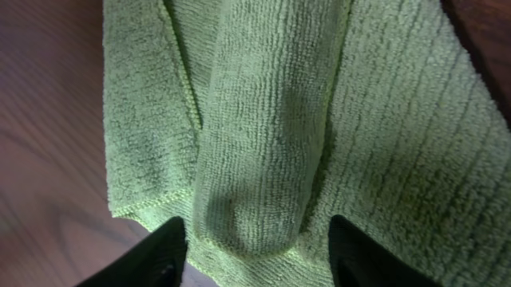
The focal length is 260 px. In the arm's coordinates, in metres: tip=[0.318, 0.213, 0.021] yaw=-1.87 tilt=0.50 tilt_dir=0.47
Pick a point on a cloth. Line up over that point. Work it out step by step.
Cloth: pixel (302, 112)
Where the gripper would land: (257, 232)
Offset right in the image ≈ 0.016 m
Offset up in the image ≈ 0.046 m
Image right, in the arm's axes = (cos(yaw), sin(yaw)) = (cos(-1.87), sin(-1.87)) = (-0.295, -0.956)
Image up, in the arm's axes = (-sin(yaw), cos(yaw)) = (0.956, -0.295)
Move = offset right × image right + offset up × image up = 0.016 × (-0.295, -0.956) + 0.046 × (0.956, -0.295) = (0.039, -0.029) m
New position = tip + move = (0.318, 0.213) + (0.039, -0.029) = (0.357, 0.184) m
Length of the move = √(0.039² + (-0.029)²) = 0.049 m
Lined up before moving (within 0.02 m)? 0.049 ≥ 0.02, so no
